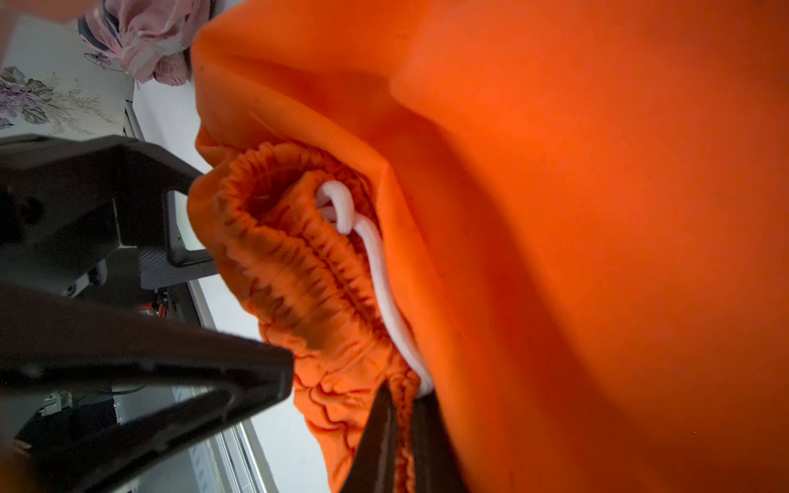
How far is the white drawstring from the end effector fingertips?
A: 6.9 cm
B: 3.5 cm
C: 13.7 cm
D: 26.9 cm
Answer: A
